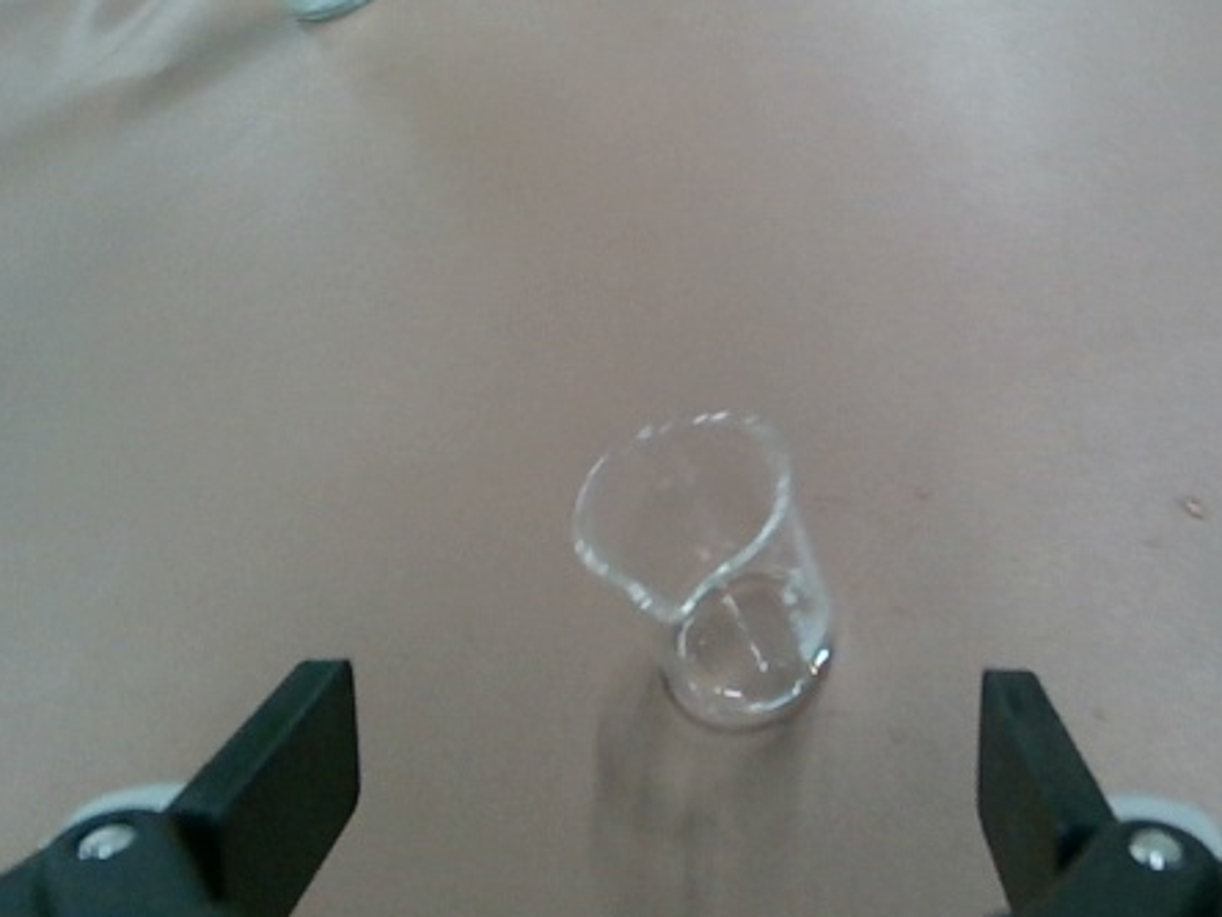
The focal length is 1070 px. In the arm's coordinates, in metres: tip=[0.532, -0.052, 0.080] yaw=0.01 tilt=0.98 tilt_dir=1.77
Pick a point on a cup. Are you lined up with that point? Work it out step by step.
Cup: at (689, 519)
Where the gripper would land if lowered vertically: (805, 880)
Error right in the picture ≈ -0.028 m
Error up in the picture ≈ 0.097 m
Picture right, in the arm's axes = (cos(yaw), sin(yaw)) = (cos(0.01), sin(0.01)) = (1.000, 0.010)
Picture up, in the arm's axes = (-sin(yaw), cos(yaw)) = (-0.010, 1.000)
Move = error right × picture right + error up × picture up = -0.028 × (1.000, 0.010) + 0.097 × (-0.010, 1.000) = (-0.029, 0.097) m
Target = tip + move = (0.532, -0.052) + (-0.029, 0.097) = (0.503, 0.045) m
Distance to move = √((-0.029)² + 0.097²) = 0.101 m
Lined up (within 0.02 m)? 0.101 ≥ 0.02, so no
